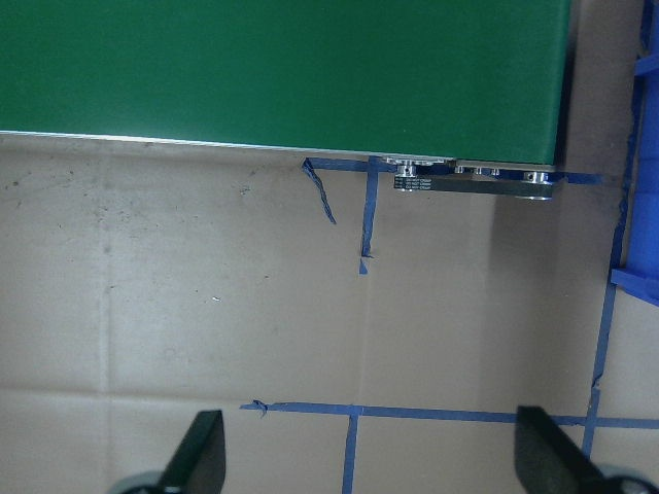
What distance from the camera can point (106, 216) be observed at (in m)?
0.449

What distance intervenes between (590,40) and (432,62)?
17.4 centimetres

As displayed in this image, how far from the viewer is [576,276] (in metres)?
0.460

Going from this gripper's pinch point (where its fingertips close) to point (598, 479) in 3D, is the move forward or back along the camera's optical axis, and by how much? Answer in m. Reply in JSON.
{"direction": "back", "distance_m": 0.049}

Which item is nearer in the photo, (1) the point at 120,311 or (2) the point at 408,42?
(2) the point at 408,42

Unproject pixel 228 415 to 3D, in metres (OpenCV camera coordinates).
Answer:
(-0.103, 0.168, 0.477)

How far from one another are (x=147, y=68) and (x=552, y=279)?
402 mm

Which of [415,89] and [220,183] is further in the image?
[220,183]

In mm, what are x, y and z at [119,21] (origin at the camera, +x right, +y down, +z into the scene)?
(-160, -171, 361)

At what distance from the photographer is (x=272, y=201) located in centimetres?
44.8

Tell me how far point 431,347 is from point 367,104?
0.241 metres

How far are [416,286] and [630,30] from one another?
30.2 cm

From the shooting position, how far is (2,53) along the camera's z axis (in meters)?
0.363

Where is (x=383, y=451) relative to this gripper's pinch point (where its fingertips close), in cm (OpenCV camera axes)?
(4.1, 14.9, 32.3)

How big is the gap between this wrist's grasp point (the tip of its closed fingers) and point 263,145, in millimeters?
262

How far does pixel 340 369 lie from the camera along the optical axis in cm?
47.1

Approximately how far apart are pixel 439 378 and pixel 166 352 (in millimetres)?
269

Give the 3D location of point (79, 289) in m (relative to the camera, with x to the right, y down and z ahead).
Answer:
(-0.241, 0.041, 0.458)

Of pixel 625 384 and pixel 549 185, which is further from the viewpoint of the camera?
pixel 625 384

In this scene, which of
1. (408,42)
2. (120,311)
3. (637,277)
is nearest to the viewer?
(408,42)

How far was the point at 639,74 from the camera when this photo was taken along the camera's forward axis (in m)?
0.422

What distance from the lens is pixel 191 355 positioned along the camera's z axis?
0.468 metres

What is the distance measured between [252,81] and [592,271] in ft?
1.172

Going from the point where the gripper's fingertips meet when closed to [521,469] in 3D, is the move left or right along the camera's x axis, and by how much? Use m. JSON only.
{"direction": "right", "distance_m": 0.044}

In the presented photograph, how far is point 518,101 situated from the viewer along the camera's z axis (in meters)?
0.371

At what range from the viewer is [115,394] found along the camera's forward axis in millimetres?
473

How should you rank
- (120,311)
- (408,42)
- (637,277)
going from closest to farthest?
(408,42), (637,277), (120,311)
